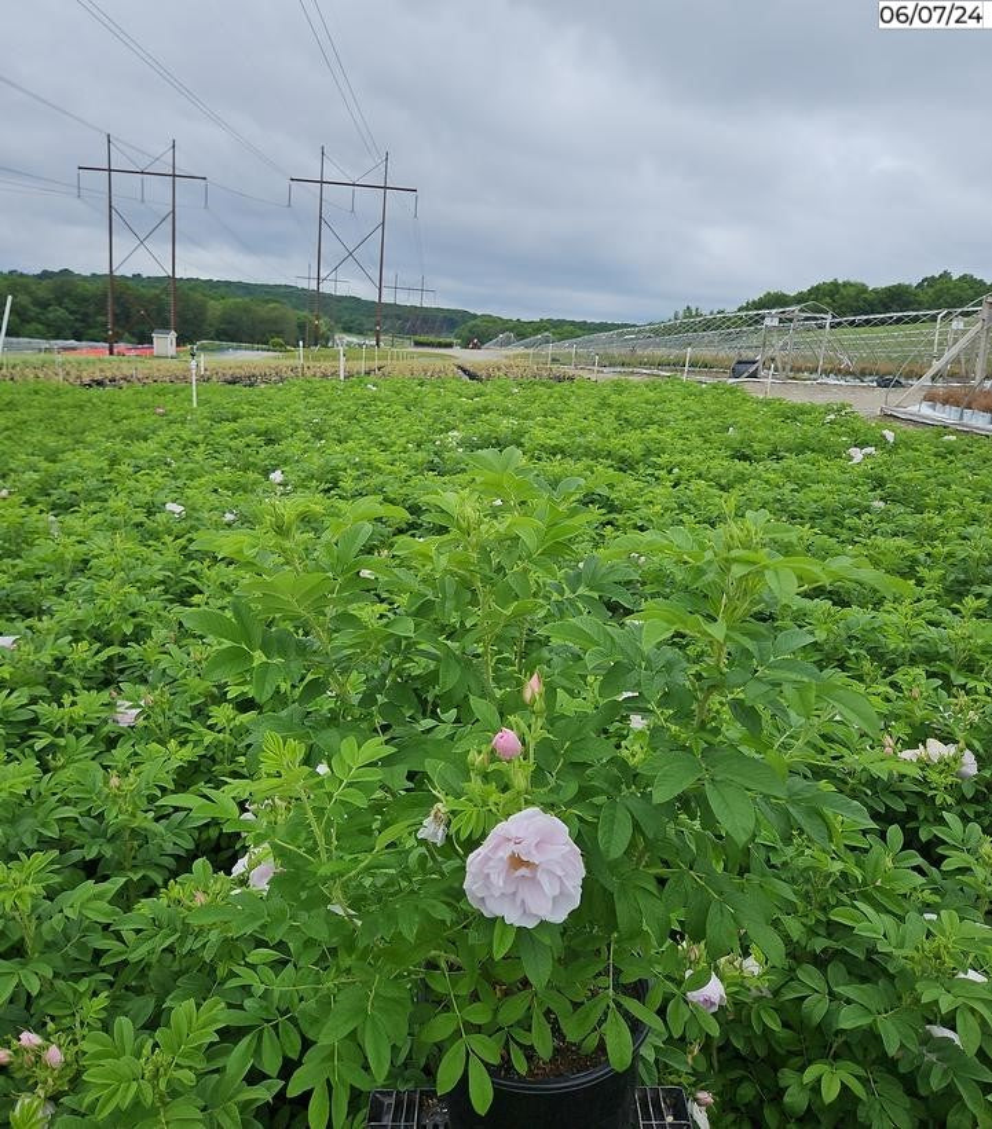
Work out which of the pink rose flower seen at (526, 871) and the black nursery pot is closer to the camera. The pink rose flower.
Set the gripper width for the pink rose flower seen at (526, 871): how wide is it? Report lengths in mm. Around 101 mm.
How far are the pink rose flower seen at (526, 871) and the black nursery pot seen at (555, 1099) from each other? Report lengths in mm. Around 373 mm.
